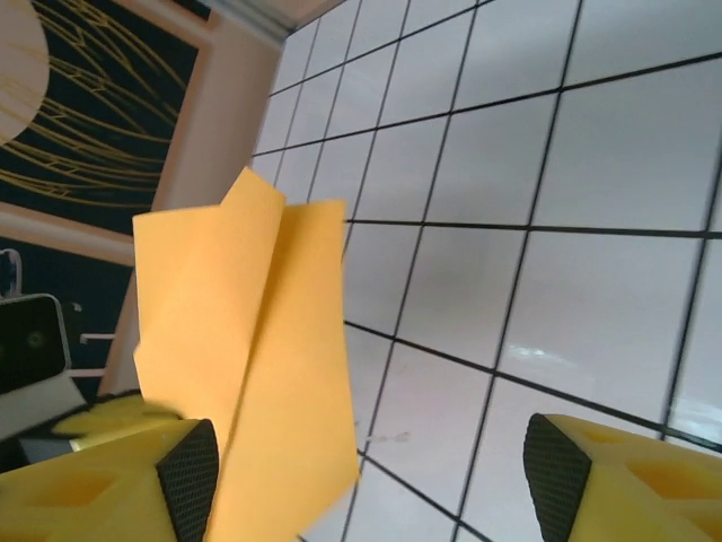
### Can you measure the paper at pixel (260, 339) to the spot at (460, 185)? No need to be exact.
Looks like 252 millimeters.

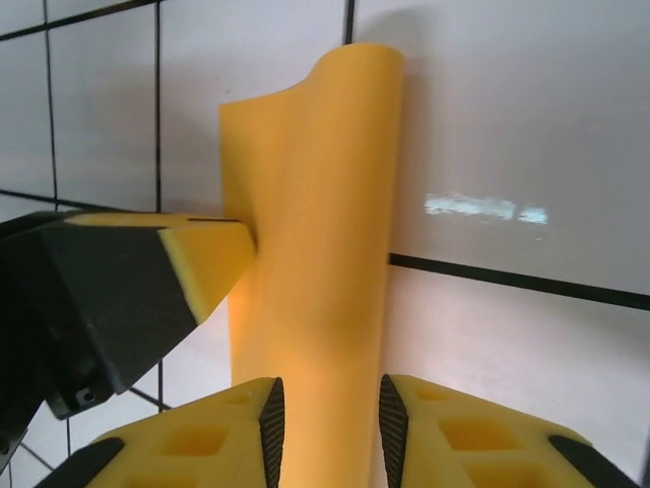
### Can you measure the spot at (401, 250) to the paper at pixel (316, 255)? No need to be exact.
Looks like 31 millimeters.

